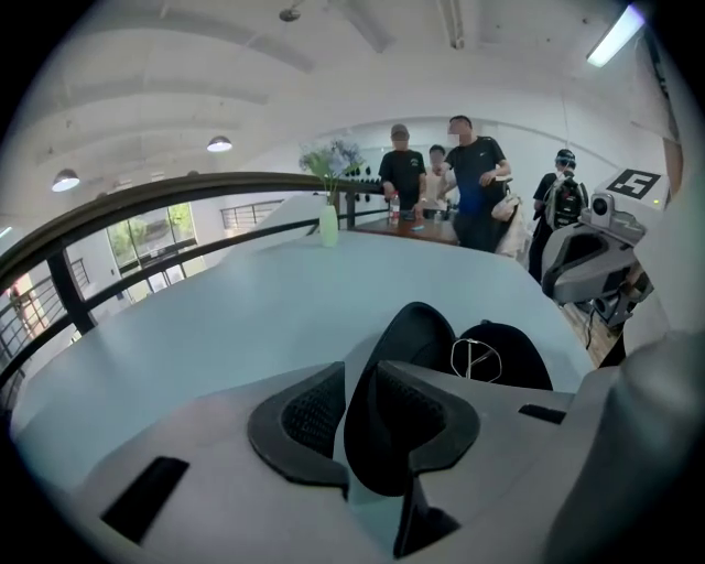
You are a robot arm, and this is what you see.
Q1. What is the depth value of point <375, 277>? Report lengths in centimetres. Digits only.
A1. 32.3

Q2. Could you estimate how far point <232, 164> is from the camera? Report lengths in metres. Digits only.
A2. 3.587

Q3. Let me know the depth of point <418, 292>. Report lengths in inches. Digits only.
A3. 10.7

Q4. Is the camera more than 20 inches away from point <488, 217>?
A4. yes

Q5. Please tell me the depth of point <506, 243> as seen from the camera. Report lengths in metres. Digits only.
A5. 0.787

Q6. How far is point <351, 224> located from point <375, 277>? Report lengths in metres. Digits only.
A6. 0.946

